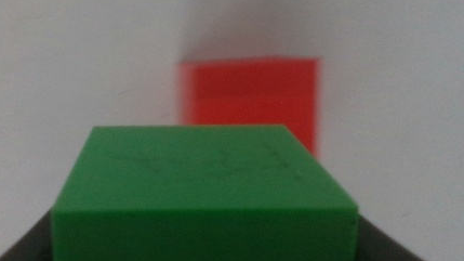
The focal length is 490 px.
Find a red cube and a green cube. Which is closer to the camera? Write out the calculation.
Red cube: at (249, 103), depth ≈ 21.3 cm
Green cube: at (204, 206), depth ≈ 9.3 cm
Depths: 9.3 < 21.3
Closer to the camera: green cube
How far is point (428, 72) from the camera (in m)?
0.252
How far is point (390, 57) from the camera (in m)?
0.249
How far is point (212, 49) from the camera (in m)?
0.238
